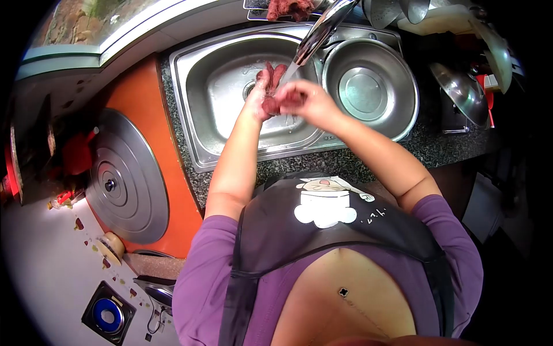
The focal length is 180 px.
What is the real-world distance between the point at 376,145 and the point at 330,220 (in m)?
0.162

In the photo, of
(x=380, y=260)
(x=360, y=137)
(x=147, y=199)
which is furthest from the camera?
(x=147, y=199)

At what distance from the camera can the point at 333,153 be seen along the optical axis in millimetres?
545

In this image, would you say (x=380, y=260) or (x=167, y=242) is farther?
(x=167, y=242)

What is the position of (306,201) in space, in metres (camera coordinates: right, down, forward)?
(0.052, 0.034, 0.247)

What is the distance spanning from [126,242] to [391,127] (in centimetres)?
141.0

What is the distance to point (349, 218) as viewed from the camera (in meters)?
0.222

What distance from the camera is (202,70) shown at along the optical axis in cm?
50.0

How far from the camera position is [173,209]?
61.5cm

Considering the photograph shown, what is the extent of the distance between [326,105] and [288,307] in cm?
31.0

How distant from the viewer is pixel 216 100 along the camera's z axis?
65.5 centimetres

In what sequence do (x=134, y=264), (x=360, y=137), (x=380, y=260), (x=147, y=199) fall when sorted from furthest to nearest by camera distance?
1. (x=134, y=264)
2. (x=147, y=199)
3. (x=360, y=137)
4. (x=380, y=260)

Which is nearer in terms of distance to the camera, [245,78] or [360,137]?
[360,137]

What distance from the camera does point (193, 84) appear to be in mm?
504

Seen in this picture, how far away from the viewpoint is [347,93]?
538 mm

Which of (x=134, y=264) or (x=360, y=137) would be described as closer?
(x=360, y=137)

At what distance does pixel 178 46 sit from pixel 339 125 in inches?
21.37

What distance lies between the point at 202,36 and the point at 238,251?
59.2cm

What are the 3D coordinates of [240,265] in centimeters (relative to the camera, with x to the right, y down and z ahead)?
(-3.3, 9.8, 18.0)

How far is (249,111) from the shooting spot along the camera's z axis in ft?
1.328

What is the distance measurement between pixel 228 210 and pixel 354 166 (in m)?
0.453

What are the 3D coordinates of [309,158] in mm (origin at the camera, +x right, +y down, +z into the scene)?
(127, -62, 554)

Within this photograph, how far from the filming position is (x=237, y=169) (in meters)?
0.366
